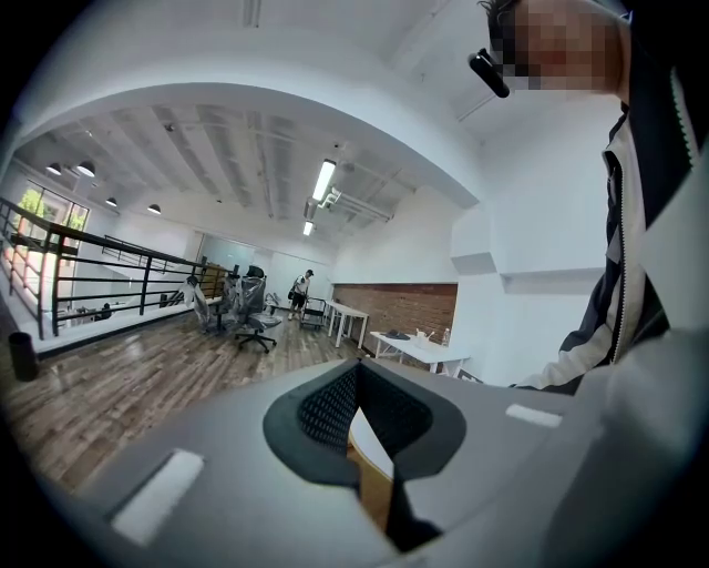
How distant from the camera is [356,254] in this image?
461.0cm

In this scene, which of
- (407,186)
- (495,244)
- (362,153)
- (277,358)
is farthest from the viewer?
(407,186)

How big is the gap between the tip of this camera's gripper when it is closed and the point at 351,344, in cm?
387.5

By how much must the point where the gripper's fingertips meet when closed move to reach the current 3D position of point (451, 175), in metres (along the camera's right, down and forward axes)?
(0.758, -0.876, 1.006)

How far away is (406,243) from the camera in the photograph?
2633 mm

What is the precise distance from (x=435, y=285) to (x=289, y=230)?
5.023 m

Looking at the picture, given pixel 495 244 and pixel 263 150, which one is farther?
pixel 263 150

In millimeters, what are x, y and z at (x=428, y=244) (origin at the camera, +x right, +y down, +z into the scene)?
(981, -456, 2154)

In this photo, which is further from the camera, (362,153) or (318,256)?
(318,256)

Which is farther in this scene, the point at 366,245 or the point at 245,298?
the point at 366,245

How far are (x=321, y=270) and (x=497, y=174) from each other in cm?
524.2

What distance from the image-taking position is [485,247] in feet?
3.833

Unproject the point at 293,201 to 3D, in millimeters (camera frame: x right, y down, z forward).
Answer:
(-1844, -2243, 4475)

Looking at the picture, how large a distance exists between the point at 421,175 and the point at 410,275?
4.698 feet

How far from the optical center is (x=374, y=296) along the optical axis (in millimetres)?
3476

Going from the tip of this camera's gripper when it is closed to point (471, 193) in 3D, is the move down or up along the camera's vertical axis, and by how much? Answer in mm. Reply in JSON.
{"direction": "up", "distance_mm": 801}

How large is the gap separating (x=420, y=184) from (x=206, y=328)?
4.184 m

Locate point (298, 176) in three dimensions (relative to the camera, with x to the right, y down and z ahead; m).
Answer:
(-1.306, -2.295, 3.353)

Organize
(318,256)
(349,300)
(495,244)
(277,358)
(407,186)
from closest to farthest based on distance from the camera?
(495,244), (277,358), (407,186), (349,300), (318,256)

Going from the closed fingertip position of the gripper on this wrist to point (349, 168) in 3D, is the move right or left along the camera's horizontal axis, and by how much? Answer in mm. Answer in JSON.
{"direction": "left", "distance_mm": 106}

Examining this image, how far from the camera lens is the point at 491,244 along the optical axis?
1146 mm

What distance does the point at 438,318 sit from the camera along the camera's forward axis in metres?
1.891

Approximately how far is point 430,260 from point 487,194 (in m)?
1.022

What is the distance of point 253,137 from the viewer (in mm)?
2084

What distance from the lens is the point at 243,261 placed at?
17.325ft

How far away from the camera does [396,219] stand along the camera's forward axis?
10.169 ft

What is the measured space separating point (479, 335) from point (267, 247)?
5.874m
